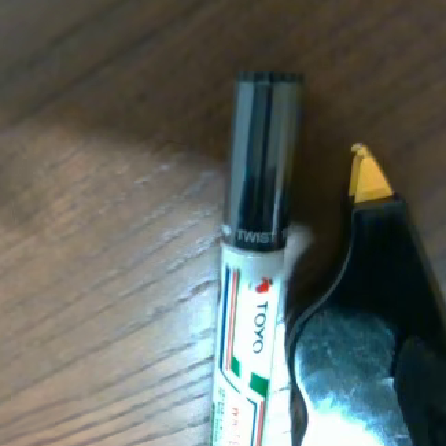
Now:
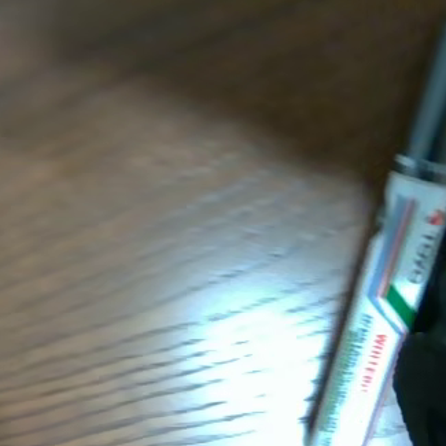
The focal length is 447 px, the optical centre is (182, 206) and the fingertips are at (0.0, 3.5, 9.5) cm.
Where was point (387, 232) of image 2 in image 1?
[223, 303]
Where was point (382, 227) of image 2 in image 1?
[219, 296]
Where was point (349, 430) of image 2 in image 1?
out of view
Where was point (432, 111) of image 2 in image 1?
[239, 177]
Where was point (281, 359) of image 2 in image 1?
[167, 426]
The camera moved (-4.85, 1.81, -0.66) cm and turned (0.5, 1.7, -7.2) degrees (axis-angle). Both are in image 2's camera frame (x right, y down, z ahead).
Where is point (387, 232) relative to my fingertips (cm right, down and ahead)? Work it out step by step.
Same point in image 1: (223, 303)
Lens distortion: small
Corrected for the turn = (223, 303) rotated by (-0.5, -1.7, 7.2) degrees = (197, 310)
Parallax in x = 197 - 387 = -190 px
Pixels from centre = 197 - 182 = 15 px
Depth = (focal length × move right - pixels from centre × move ahead) / parallax = (447 × (-4.85) - 15 × (-0.66)) / (-190) = (-2167.95 - (-9.9)) / (-190) = -2158.05 / (-190) = 11.4 cm
Right of the camera = (x - centre x) × depth / focal length = (387 - 182) × 11.4 / 447 = 5.2 cm
Down from the camera = (y - centre y) × depth / focal length = (232 - 206) × 11.4 / 447 = 0.7 cm
Offset = (right, down, depth) - fingertips = (5.2, 0.7, 11.4) - (0.0, 3.5, 9.5) = (5.2, -2.8, 1.9) cm
Is that point where the fingertips would close? no
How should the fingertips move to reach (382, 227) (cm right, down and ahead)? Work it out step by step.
Same point in image 1: (219, 296)
Lens distortion: small
Corrected for the turn = (219, 296) rotated by (-0.5, -1.7, 7.2) degrees = (194, 303)
Parallax in x = 194 - 382 = -188 px
Pixels from centre = 194 - 182 = 12 px
Depth = (focal length × move right - pixels from centre × move ahead) / parallax = (447 × (-4.85) - 12 × (-0.66)) / (-188) = (-2167.95 - (-7.92)) / (-188) = -2160.03 / (-188) = 11.5 cm
Right of the camera = (x - centre x) × depth / focal length = (382 - 182) × 11.5 / 447 = 5.1 cm
Down from the camera = (y - centre y) × depth / focal length = (227 - 206) × 11.5 / 447 = 0.5 cm
Offset = (right, down, depth) - fingertips = (5.1, 0.5, 11.5) - (0.0, 3.5, 9.5) = (5.1, -3.0, 2.0) cm
Is that point where the fingertips would close? no
